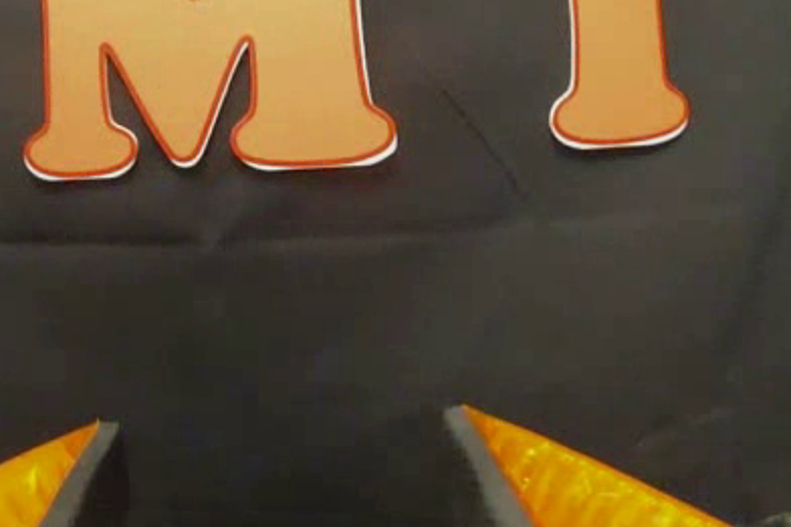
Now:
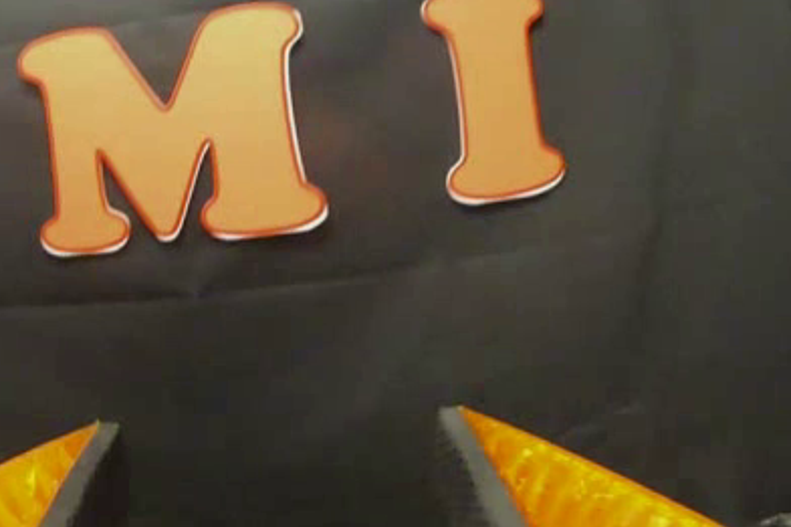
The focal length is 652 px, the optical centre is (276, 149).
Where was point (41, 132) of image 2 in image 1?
[34, 19]
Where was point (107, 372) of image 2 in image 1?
[100, 332]
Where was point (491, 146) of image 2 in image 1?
[606, 77]
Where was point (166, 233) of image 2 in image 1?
[184, 157]
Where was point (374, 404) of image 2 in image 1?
[427, 397]
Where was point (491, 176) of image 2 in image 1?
[603, 116]
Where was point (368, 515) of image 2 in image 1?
out of view
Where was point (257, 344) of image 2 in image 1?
[286, 311]
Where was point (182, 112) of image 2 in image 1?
[216, 0]
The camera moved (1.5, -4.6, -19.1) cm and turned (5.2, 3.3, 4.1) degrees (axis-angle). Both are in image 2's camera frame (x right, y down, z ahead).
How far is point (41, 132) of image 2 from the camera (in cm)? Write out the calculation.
In image 1: (34, 19)
Lens distortion: too large to triangulate
Depth by eye ≈ 81.7 cm
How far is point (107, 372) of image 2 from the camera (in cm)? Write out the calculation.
In image 1: (100, 332)
Lens distortion: too large to triangulate
Depth by eye ≈ 79.5 cm
